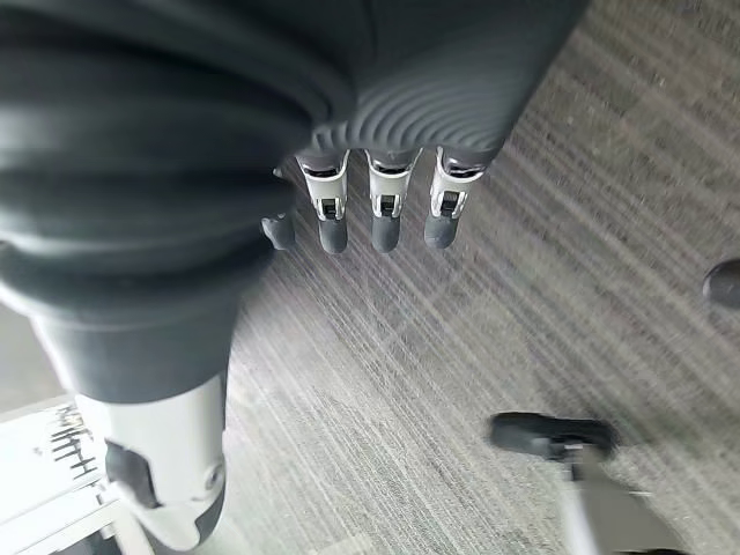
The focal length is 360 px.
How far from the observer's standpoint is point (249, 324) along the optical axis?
3.700ft

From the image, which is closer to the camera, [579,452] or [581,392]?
[579,452]

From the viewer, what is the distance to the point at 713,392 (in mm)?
485

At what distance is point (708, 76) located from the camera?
42.7 centimetres

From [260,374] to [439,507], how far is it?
0.628 m

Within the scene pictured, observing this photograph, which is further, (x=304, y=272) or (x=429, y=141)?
(x=304, y=272)

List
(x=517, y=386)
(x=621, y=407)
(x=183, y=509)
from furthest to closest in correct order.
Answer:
(x=517, y=386) > (x=621, y=407) > (x=183, y=509)

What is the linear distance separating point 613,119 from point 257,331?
953 mm

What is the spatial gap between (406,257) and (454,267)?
10.2cm

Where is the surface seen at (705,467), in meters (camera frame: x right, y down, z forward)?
(0.494, 0.241, 0.505)

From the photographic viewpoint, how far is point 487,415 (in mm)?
694

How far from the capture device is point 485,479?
0.721 m

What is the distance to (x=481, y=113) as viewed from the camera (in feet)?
0.288

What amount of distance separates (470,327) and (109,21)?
2.278 ft

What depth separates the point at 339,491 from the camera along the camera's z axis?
3.355 ft

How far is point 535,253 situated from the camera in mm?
586

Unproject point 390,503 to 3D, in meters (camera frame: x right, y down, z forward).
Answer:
(0.092, 0.511, 0.901)

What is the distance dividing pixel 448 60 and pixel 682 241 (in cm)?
58.6

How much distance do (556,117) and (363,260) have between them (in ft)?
1.379

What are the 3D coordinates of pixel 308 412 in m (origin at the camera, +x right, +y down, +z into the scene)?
(-0.126, 0.330, 1.033)

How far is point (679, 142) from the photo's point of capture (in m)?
0.457

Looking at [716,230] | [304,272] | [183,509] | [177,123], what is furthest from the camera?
[304,272]

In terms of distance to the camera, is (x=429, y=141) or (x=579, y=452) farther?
(x=579, y=452)
